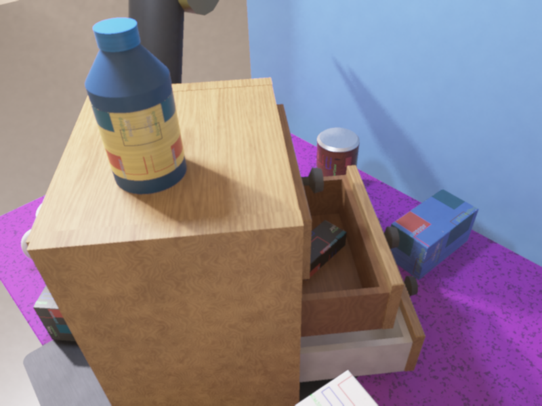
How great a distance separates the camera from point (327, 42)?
896mm

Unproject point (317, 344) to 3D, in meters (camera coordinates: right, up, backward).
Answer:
(0.060, -0.184, -0.599)

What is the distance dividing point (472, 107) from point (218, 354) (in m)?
0.557

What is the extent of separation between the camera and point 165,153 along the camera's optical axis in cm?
36.9

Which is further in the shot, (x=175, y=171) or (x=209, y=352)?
(x=209, y=352)

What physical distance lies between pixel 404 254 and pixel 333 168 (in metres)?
0.197

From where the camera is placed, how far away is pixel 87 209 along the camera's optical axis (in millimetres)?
372

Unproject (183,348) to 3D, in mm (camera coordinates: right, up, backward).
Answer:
(-83, -139, -442)

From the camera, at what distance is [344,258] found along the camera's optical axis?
58.1 centimetres

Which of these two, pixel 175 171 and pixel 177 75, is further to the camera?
pixel 177 75

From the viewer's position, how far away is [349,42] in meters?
0.858

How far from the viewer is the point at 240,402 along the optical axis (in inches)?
20.63

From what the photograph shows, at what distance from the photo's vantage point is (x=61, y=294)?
0.374 m

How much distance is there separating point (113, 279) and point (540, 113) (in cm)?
62.1

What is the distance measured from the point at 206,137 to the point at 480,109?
1.607ft

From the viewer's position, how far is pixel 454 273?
2.331 ft

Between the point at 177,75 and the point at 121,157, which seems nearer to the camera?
the point at 121,157
